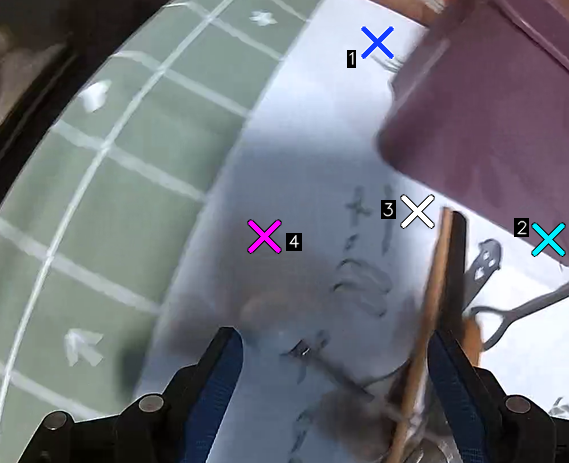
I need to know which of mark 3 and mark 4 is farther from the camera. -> Mark 3.
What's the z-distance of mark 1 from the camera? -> 21.5 centimetres.
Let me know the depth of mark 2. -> 17.3 centimetres.
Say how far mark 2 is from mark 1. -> 17.6 centimetres.
